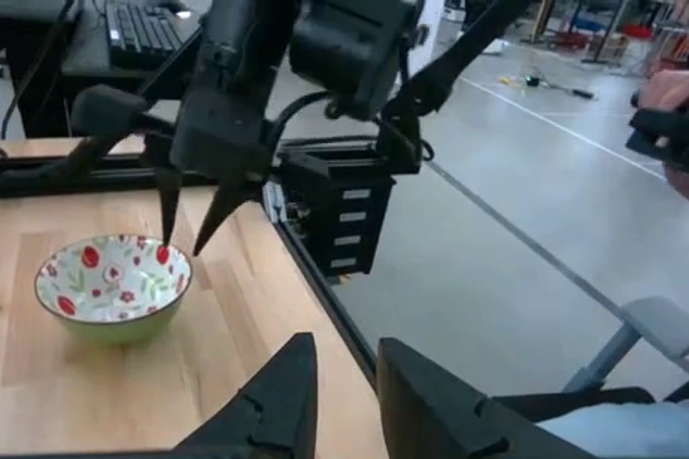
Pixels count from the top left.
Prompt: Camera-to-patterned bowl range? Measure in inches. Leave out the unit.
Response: 17.1

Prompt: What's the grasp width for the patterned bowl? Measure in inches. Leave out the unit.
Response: 4.5

